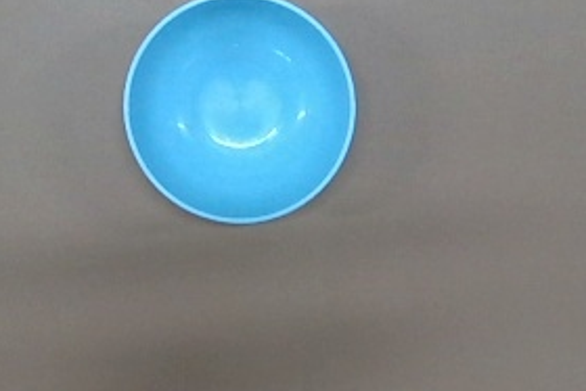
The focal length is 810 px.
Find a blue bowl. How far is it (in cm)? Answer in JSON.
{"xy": [239, 84], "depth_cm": 50.3}
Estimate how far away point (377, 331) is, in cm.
56.2
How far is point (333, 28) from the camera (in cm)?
51.6
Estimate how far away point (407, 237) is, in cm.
54.8
